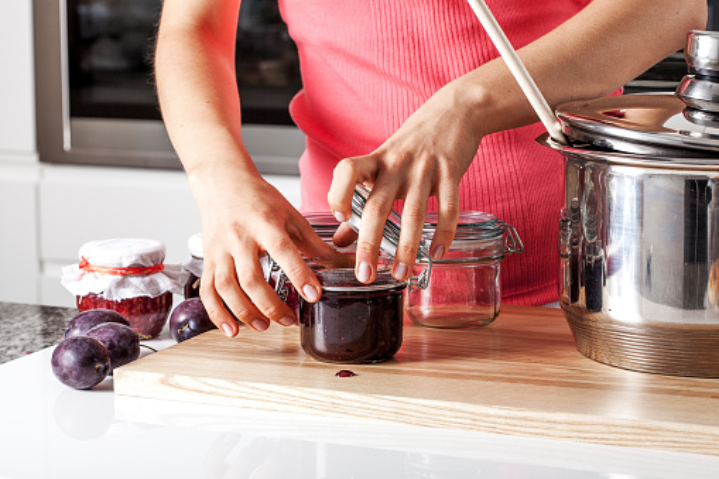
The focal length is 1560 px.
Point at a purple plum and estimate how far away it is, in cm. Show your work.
Pixel: (92, 321)
Edge pixels: (65, 329), (125, 317)
Size in the image = sqrt((125 - 65)**2 + (329 - 317)**2) = 61 px
Physical size ~ 4.9 cm
Distance = focal length * physical size / size in the image = 1560 * 4.9 / 61 = 125.3 cm
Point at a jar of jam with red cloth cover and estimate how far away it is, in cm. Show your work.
Pixel: (126, 281)
Edge pixels: (64, 267), (181, 293)
Size in the image = sqrt((181 - 64)**2 + (293 - 267)**2) = 120 px
Physical size ~ 10.1 cm
Distance = focal length * physical size / size in the image = 1560 * 10.1 / 120 = 131.3 cm
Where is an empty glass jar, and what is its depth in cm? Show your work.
Pixel: (465, 274)
Edge pixels: (434, 327), (496, 218)
Size in the image = sqrt((496 - 434)**2 + (327 - 218)**2) = 125 px
Physical size ~ 10.5 cm
Distance = focal length * physical size / size in the image = 1560 * 10.5 / 125 = 131.0 cm
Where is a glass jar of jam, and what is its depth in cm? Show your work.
Pixel: (356, 301)
Edge pixels: (335, 362), (391, 211)
Size in the image = sqrt((391 - 335)**2 + (362 - 211)**2) = 161 px
Physical size ~ 12.3 cm
Distance = focal length * physical size / size in the image = 1560 * 12.3 / 161 = 119.2 cm
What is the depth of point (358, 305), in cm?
117.7
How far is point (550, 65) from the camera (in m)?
1.26
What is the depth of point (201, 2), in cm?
148.0
